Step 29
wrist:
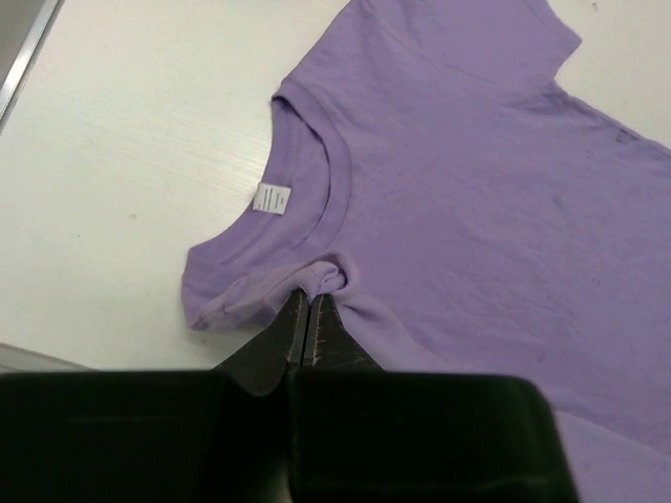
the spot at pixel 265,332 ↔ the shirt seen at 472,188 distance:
36.0 centimeters
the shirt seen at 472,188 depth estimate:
41.4 centimeters
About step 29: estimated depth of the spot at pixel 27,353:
32.6 centimeters
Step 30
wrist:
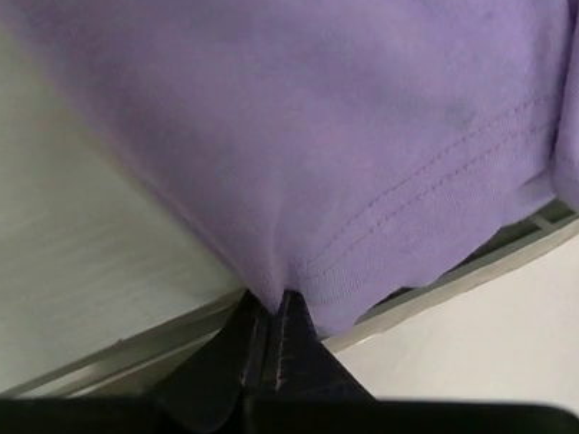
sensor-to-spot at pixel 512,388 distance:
24.2 centimeters
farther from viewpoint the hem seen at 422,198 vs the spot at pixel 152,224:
The hem seen at 422,198
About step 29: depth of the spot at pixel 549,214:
42.3 centimeters
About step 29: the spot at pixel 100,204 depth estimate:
34.9 centimeters
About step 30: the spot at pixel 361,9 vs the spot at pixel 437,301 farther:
The spot at pixel 437,301
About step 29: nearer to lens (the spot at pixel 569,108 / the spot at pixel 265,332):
The spot at pixel 265,332
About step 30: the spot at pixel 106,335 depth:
13.1 centimeters
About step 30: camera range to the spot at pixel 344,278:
14.5 centimeters
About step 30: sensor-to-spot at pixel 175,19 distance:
9.8 centimeters
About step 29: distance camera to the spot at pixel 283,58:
39.4 centimeters
